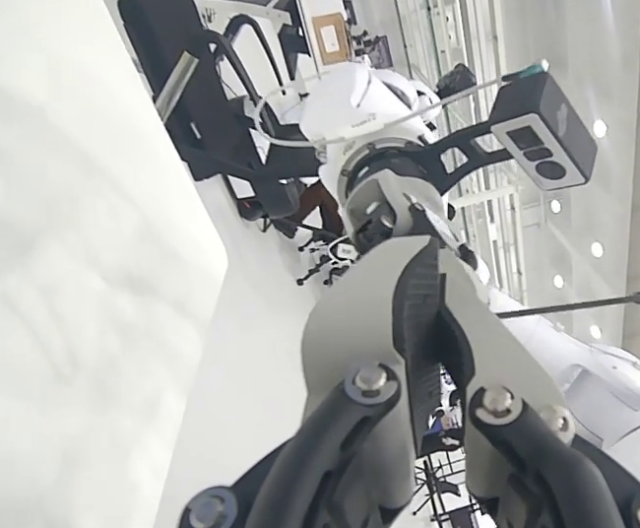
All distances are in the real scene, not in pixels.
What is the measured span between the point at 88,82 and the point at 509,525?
565mm

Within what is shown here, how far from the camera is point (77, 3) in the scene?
21.43 inches

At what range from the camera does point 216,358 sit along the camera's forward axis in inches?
94.98

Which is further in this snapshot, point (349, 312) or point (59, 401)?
point (59, 401)

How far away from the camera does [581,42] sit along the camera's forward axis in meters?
4.543

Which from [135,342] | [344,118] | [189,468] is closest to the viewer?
[344,118]

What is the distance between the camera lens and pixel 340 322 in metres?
0.108

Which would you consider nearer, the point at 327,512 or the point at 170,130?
the point at 327,512

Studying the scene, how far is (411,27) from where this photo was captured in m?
5.736

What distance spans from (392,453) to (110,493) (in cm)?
36.2

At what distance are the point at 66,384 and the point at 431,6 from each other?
20.581ft

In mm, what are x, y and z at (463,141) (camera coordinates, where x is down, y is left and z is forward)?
(-77, -88, 284)

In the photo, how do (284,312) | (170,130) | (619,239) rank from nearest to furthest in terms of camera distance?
(170,130) < (284,312) < (619,239)

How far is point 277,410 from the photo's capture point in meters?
2.922

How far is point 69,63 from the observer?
0.501 m

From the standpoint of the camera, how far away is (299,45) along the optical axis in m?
2.264

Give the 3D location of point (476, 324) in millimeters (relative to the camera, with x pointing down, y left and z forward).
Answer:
(14, -36, 107)

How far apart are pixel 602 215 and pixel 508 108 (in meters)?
5.698

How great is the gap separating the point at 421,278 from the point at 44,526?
0.321 metres

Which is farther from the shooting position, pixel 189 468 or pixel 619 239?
pixel 619 239

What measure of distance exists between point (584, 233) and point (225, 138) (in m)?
5.291

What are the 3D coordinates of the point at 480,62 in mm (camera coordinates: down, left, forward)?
(-2528, -1946, 5614)

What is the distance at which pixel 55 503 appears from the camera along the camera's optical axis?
0.332m
